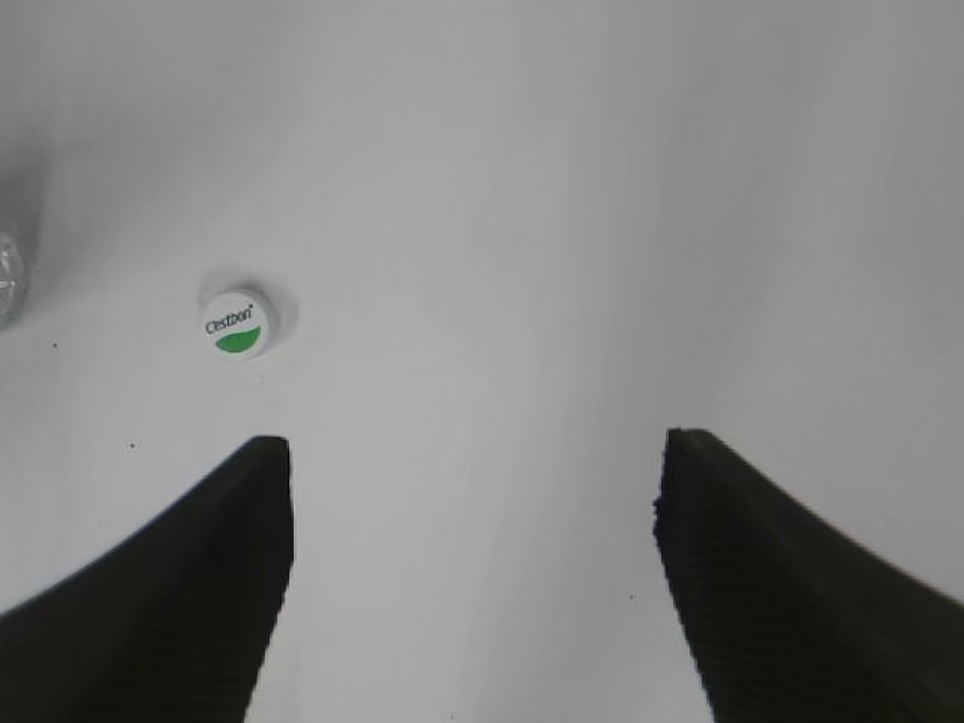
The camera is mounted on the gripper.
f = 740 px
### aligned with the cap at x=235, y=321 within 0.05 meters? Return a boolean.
false

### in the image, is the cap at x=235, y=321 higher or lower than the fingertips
higher

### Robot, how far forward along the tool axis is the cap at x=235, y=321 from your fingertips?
19.8 centimeters

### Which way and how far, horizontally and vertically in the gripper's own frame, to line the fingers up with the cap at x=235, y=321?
10.1 centimeters left, 5.4 centimeters down

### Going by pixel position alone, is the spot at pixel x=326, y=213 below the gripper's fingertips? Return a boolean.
false

